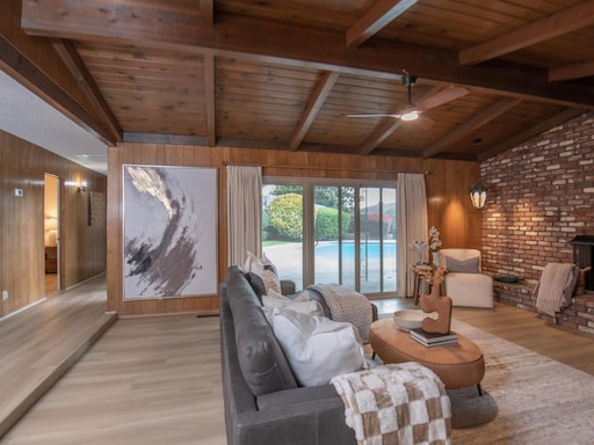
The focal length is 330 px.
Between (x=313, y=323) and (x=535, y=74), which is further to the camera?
(x=535, y=74)

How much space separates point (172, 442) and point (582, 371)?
11.6 feet

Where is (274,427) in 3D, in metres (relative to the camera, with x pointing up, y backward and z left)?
(-0.74, -1.19, 0.08)

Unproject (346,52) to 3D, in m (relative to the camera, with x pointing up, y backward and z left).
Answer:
(1.59, -3.04, -0.47)

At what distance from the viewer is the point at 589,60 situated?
343 cm

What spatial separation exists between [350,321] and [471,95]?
332 cm

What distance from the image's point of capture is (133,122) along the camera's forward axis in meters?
4.60

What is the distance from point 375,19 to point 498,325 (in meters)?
4.01

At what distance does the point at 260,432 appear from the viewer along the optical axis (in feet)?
3.85

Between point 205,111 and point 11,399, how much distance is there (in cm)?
343

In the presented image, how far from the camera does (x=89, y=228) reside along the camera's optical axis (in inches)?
305

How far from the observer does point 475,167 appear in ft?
20.9

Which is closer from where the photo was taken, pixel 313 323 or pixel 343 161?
pixel 313 323

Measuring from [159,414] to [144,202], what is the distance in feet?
10.6

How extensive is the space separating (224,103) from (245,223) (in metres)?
1.80

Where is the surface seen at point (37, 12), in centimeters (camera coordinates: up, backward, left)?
(152, -245, 187)

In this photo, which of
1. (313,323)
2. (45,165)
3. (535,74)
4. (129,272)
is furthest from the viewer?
(45,165)

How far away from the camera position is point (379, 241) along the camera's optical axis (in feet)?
19.4

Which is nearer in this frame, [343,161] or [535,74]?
[535,74]

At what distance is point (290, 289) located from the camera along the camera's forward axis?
4.28 metres

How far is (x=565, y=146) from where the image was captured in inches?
190

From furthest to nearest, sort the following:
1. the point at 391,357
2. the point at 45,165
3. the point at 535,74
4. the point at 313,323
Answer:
the point at 45,165 > the point at 535,74 > the point at 391,357 > the point at 313,323

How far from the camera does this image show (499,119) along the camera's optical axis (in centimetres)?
502
